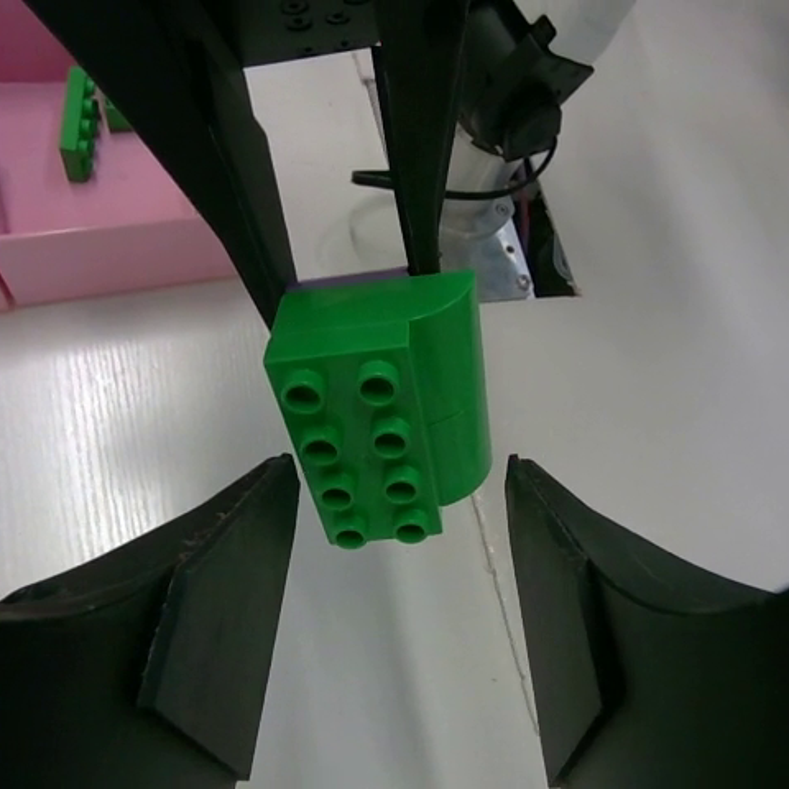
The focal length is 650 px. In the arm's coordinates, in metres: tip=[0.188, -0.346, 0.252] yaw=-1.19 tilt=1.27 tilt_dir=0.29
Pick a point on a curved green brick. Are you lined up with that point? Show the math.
Curved green brick: pixel (373, 365)
Going straight down, the gripper lands at: (394, 481)
Gap right in the image ≈ -0.010 m
Gap up in the image ≈ 0.018 m
Image right, in the arm's axes = (cos(yaw), sin(yaw)) = (cos(-1.19), sin(-1.19)) = (0.372, -0.928)
Image up, in the arm's axes = (-sin(yaw), cos(yaw)) = (0.928, 0.372)
Move = gap right × image right + gap up × image up = -0.010 × (0.372, -0.928) + 0.018 × (0.928, 0.372) = (0.013, 0.016) m
Target = tip + move = (0.188, -0.346) + (0.013, 0.016) = (0.201, -0.330) m
Length of the move = √(0.013² + 0.016²) = 0.021 m
Lined up (within 0.02 m)? 0.021 ≥ 0.02, so no
